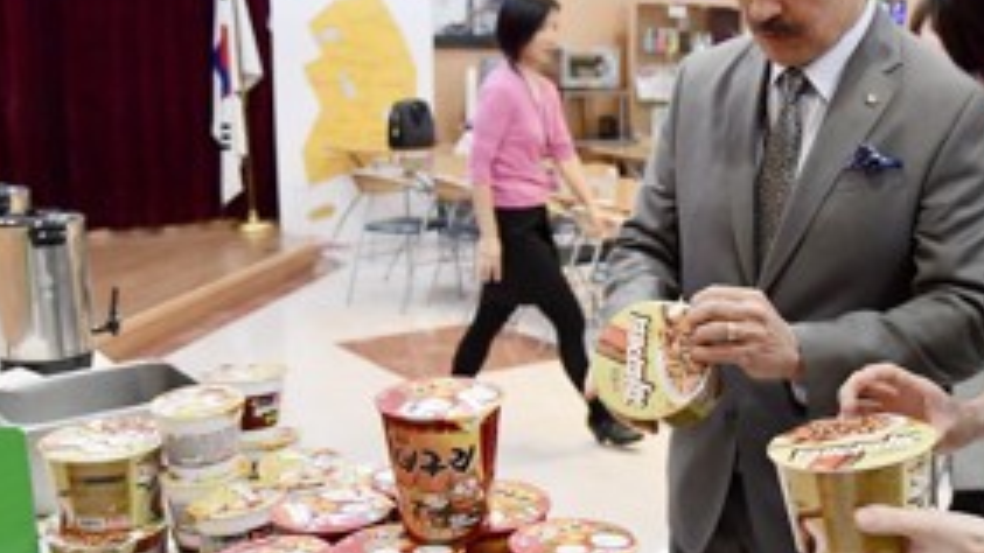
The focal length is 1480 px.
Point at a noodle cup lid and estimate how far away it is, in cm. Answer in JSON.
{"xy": [852, 442], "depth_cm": 125.9}
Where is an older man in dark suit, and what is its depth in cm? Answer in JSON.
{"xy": [807, 292], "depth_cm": 171.3}
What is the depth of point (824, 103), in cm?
173.8
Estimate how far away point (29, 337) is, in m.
2.521
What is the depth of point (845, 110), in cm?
171.0
